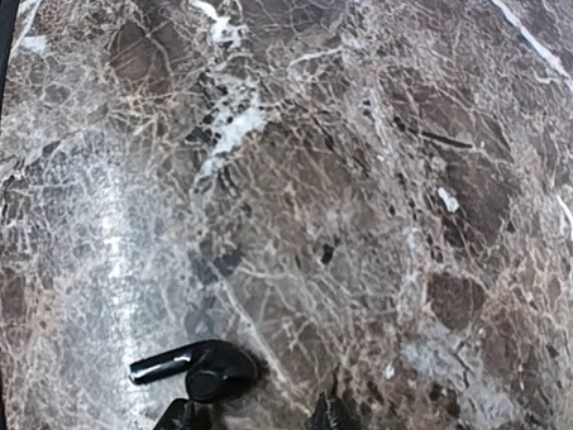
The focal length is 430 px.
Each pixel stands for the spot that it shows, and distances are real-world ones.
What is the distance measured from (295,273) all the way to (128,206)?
0.050 metres

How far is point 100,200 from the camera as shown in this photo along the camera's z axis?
0.118 meters

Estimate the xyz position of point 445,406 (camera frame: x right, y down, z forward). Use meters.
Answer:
(0.042, 0.050, 0.101)

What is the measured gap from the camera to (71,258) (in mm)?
111

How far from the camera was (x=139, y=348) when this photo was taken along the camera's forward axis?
4.08 inches

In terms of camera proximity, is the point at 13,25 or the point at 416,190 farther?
the point at 13,25

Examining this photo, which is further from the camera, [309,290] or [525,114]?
[525,114]

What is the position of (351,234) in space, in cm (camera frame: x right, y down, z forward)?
(1.7, 0.5, 11.6)

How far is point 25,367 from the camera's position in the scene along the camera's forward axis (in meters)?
0.100

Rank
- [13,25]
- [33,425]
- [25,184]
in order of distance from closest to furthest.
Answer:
[33,425] → [25,184] → [13,25]

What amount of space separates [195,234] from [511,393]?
0.098m

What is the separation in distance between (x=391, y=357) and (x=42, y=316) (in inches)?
3.73

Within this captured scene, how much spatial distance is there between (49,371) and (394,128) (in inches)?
4.81

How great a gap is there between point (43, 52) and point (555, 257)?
0.624 feet

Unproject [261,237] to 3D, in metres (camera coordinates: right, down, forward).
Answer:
(-0.007, 0.006, 0.115)

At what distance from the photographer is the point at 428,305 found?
11.0 cm

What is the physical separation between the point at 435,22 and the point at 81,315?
0.510 ft

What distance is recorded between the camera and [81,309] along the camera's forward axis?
10.6 centimetres

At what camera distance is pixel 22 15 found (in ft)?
0.476

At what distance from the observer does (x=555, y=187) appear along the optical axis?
0.124m

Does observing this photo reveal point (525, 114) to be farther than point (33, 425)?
Yes

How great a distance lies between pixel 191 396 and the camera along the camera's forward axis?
9.3 centimetres

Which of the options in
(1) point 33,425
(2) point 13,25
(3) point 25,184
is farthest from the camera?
(2) point 13,25
